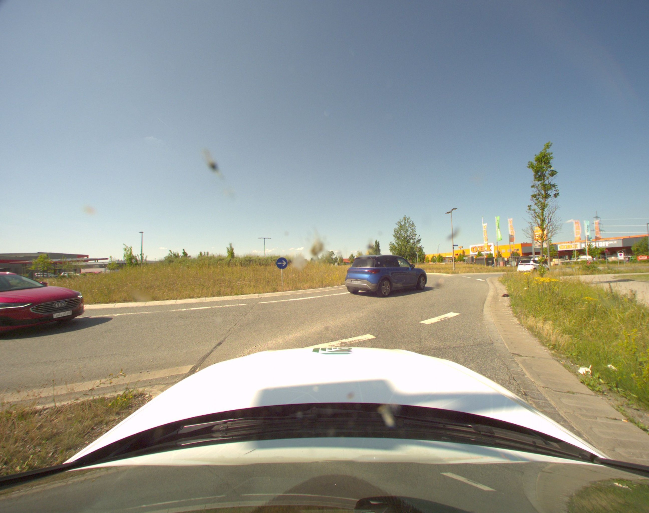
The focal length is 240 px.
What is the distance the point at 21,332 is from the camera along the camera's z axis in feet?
18.5

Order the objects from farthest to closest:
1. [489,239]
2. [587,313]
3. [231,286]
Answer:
[489,239]
[231,286]
[587,313]

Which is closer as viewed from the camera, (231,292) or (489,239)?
(231,292)

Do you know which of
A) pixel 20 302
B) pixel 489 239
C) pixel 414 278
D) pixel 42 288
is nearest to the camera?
pixel 20 302

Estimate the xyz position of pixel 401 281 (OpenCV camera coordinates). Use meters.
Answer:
(3.02, 1.07, 10.08)

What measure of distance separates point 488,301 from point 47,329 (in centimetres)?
1191

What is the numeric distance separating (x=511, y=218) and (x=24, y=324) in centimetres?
5759

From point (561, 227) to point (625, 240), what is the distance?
110m

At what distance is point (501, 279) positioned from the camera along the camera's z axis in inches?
573

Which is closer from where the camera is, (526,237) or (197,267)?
(526,237)

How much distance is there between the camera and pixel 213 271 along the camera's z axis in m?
14.8

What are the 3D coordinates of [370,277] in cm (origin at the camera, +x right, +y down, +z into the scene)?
(152, 83, 900)

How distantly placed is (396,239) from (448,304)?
46.4m

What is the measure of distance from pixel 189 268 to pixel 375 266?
13.0 meters

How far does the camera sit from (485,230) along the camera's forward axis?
43.8m

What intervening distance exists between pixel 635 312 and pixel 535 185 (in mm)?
8222

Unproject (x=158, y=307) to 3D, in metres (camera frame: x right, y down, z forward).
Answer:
(-5.84, 1.77, 8.29)

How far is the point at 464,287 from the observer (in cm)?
1117

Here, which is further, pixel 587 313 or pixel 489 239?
pixel 489 239

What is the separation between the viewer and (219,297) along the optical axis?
9585 millimetres

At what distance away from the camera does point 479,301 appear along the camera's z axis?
7.68 meters

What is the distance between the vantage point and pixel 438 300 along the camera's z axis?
817 cm

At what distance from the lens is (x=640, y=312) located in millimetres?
5041
